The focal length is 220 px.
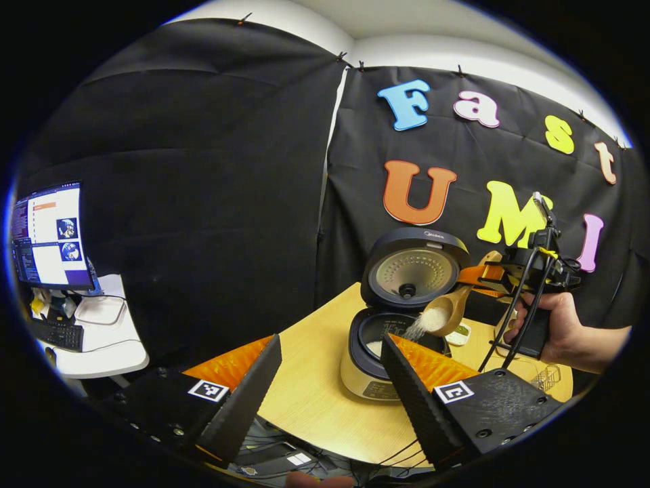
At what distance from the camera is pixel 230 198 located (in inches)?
28.94

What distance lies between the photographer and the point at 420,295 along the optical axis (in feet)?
1.489

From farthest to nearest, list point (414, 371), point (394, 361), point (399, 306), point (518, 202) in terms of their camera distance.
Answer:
point (518, 202)
point (399, 306)
point (394, 361)
point (414, 371)

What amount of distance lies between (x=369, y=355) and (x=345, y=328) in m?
0.260

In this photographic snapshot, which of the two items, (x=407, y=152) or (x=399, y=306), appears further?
(x=407, y=152)

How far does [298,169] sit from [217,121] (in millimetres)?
430

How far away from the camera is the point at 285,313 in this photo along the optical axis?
1.092 m

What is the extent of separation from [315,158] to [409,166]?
0.429m

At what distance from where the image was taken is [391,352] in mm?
120

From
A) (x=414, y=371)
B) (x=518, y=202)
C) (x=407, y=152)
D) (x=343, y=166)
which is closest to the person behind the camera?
(x=414, y=371)

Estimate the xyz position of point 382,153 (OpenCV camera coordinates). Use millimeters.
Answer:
(261, -478, 896)

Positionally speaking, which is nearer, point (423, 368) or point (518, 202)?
point (423, 368)

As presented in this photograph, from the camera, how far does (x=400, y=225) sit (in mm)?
909

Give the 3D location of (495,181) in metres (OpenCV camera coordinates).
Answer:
(0.707, -0.301, 0.659)

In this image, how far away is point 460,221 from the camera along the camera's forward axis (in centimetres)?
76.8

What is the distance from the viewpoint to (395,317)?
18.81 inches

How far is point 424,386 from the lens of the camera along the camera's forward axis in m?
0.072

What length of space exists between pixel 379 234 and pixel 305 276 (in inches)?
17.94

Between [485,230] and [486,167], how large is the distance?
30.8 cm

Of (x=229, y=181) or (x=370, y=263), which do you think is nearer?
(x=370, y=263)

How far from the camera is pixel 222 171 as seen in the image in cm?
67.5

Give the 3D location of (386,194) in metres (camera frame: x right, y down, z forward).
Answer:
(0.274, -0.250, 0.914)

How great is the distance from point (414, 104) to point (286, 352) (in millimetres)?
1215
